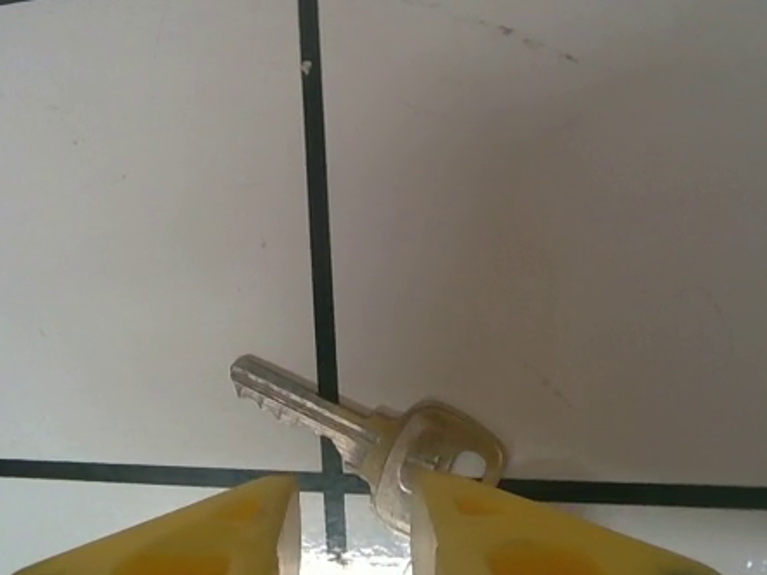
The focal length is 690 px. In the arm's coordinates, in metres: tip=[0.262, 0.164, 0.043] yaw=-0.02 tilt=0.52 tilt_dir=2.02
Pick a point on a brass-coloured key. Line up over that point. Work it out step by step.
Brass-coloured key: at (381, 444)
Going straight down, the gripper lands at: (399, 444)
Gap right in the picture: about -0.003 m
Gap up in the picture: about -0.001 m
Picture right, in the arm's axes = (cos(yaw), sin(yaw)) = (cos(-0.02), sin(-0.02)) = (1.000, -0.020)
Picture up, in the arm's axes = (-sin(yaw), cos(yaw)) = (0.020, 1.000)
Move = gap right * picture right + gap up * picture up = -0.003 * (1.000, -0.020) + (-0.001) * (0.020, 1.000) = (-0.003, -0.001) m
New position = tip + move = (0.262, 0.164) + (-0.003, -0.001) = (0.259, 0.163) m
Distance to move = sqrt((-0.003)^2 + (-0.001)^2) = 0.003 m
Lined up to begin with (within 0.02 m)? 0.003 < 0.02, so yes
